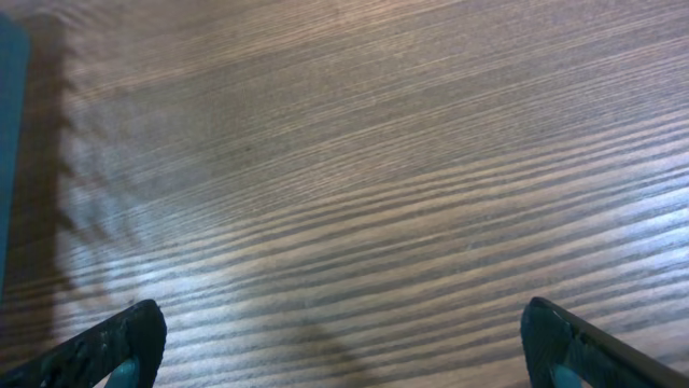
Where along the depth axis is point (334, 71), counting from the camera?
Close to 22.7cm.
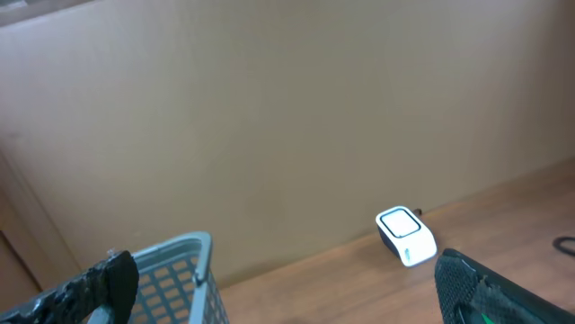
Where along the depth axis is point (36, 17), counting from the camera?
Close to 60.6cm.
